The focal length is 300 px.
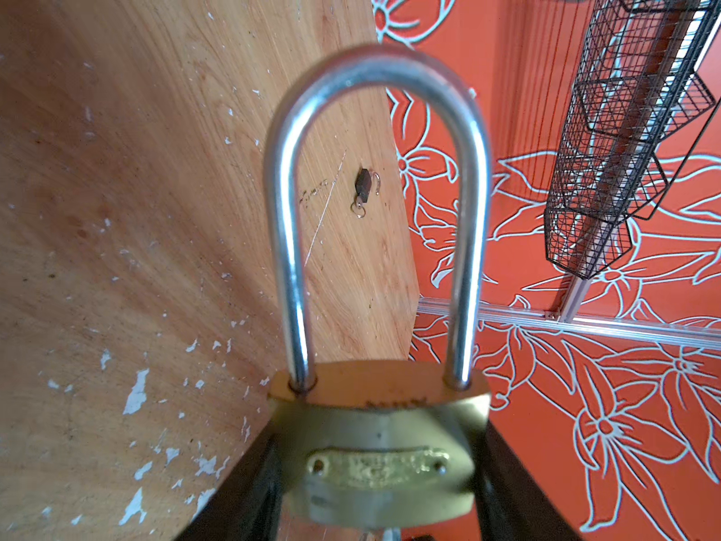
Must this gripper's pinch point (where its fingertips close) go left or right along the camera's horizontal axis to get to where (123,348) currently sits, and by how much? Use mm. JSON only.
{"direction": "left", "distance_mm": 116}

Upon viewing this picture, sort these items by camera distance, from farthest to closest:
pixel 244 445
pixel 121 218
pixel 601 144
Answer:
pixel 601 144 > pixel 244 445 > pixel 121 218

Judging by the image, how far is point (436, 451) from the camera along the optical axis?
0.261 ft

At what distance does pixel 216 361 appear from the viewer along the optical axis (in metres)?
0.20

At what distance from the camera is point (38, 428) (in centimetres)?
12.5

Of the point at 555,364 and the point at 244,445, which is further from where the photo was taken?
the point at 555,364

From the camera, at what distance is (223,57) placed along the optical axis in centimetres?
18.9

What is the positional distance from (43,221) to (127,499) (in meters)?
0.13

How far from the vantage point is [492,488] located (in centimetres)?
6.9

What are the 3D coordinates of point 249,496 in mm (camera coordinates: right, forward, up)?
(-25, 72, -48)

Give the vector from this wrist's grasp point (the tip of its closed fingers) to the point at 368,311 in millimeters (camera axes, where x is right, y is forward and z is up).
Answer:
(10, 378, -11)

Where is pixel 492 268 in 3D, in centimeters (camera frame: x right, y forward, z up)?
(33.9, 75.8, 0.6)

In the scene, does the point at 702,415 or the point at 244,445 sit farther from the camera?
the point at 702,415

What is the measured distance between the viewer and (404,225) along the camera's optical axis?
65.5 cm

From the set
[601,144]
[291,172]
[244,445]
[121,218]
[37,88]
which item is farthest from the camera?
[601,144]

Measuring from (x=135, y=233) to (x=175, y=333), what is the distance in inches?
2.16

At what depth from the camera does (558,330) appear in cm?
80.7

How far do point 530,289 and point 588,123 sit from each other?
0.43 metres

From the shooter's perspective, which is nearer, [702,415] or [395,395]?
[395,395]

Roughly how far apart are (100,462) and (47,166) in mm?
121

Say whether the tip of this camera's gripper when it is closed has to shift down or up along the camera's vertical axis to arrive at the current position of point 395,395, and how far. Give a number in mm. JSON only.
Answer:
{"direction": "up", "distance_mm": 18}

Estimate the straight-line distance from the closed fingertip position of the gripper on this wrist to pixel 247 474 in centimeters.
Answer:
3.8

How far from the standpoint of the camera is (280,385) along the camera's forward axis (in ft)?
0.27

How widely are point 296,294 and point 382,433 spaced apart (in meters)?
0.04

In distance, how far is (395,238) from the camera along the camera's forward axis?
1.945 feet

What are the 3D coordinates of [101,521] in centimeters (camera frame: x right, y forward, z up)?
(-11.8, 14.9, -10.7)

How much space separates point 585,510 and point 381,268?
611 millimetres
